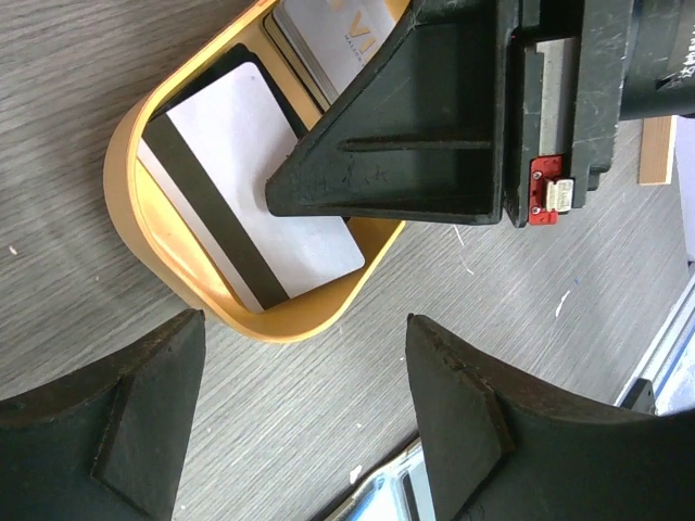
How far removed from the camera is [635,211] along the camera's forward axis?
0.477 metres

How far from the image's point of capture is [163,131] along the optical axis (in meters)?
0.160

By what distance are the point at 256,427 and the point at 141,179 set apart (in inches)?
4.72

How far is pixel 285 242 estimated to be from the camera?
0.178 metres

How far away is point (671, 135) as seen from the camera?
458mm

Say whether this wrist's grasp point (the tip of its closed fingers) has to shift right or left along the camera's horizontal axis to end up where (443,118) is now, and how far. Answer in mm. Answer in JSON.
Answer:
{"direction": "right", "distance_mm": 43}

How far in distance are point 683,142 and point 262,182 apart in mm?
559

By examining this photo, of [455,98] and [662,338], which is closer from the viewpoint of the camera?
[455,98]

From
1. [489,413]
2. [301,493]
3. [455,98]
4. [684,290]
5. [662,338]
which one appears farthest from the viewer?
[684,290]

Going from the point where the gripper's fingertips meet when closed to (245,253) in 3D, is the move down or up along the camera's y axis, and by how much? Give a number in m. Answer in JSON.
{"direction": "up", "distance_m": 0.021}

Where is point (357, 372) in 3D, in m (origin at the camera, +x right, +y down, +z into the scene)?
(0.005, 0.059, 0.249)

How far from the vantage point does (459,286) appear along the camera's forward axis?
301 millimetres

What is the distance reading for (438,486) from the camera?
111 mm

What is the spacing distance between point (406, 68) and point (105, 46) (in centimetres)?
10.7

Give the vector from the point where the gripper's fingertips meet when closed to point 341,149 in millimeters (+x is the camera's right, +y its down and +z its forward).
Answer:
(12, -55, 6)

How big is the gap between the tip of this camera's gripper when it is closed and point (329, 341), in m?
0.089

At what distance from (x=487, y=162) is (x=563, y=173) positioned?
25mm

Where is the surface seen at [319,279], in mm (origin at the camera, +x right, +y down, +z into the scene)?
(-11, 7, 183)

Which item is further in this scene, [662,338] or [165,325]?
[662,338]

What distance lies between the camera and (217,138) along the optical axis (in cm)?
16.8

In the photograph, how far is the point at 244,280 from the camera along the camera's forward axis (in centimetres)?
18.2

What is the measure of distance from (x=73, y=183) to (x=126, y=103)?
0.036 m

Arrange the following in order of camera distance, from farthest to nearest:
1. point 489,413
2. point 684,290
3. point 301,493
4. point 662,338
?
1. point 684,290
2. point 662,338
3. point 301,493
4. point 489,413

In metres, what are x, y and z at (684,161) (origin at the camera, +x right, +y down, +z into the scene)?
(0.379, -0.112, 0.556)

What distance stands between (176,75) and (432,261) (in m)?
0.185

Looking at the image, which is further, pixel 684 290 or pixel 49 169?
pixel 684 290

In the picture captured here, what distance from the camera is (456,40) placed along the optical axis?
13.6cm
